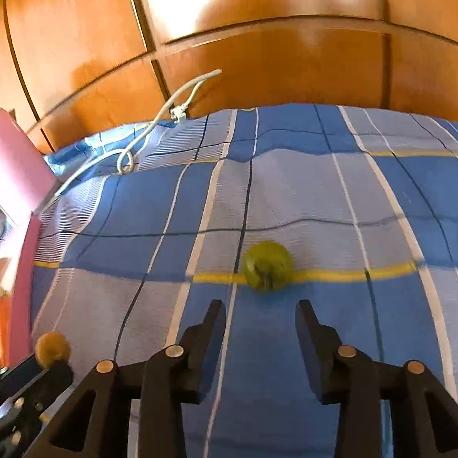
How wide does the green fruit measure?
0.031 meters.

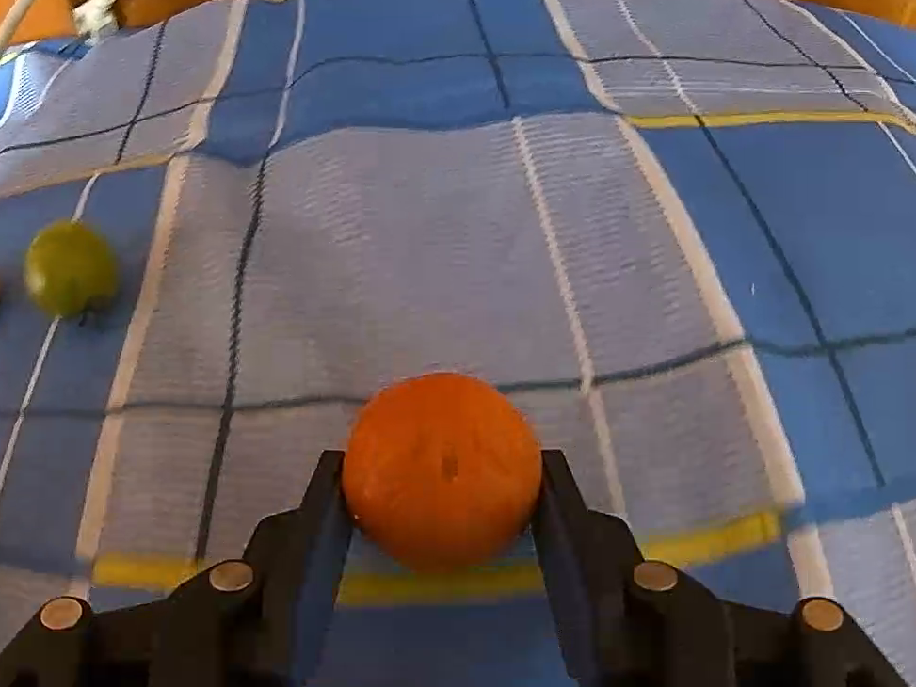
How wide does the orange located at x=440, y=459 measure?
0.037 meters.

